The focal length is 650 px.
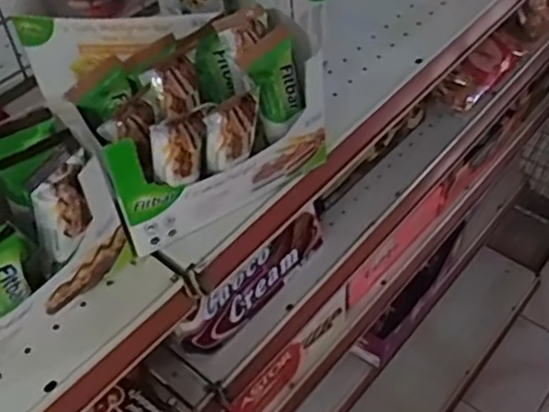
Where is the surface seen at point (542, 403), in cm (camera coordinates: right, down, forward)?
(62.6, 46.0, 154.2)

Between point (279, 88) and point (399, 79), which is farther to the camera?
point (399, 79)

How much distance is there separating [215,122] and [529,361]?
1378 mm

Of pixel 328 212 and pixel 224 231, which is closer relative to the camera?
pixel 224 231

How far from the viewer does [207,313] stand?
65.1 cm

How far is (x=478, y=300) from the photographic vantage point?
1480 millimetres

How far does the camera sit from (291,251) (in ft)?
2.359

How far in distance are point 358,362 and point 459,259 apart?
0.318 metres

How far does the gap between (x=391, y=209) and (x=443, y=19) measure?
0.236 m

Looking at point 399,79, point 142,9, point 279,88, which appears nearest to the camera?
point 279,88

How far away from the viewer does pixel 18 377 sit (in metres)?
0.452

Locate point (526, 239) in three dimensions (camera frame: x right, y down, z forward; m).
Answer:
(0.668, 0.088, 1.731)

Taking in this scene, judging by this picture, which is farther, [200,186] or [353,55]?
[353,55]

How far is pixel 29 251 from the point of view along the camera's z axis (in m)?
0.440

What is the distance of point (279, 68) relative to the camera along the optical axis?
0.474m

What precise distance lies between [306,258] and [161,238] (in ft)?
0.859

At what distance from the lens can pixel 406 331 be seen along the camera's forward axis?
3.665 ft

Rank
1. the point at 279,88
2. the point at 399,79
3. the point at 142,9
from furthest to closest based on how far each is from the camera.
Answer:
the point at 142,9 > the point at 399,79 > the point at 279,88

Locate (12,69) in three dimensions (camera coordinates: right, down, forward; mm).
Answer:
(-279, -146, 683)

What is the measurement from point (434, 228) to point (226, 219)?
1.943ft

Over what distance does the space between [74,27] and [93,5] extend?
0.656ft

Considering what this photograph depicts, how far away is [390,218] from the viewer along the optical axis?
81.4cm

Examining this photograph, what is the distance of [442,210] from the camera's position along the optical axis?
1.031 m
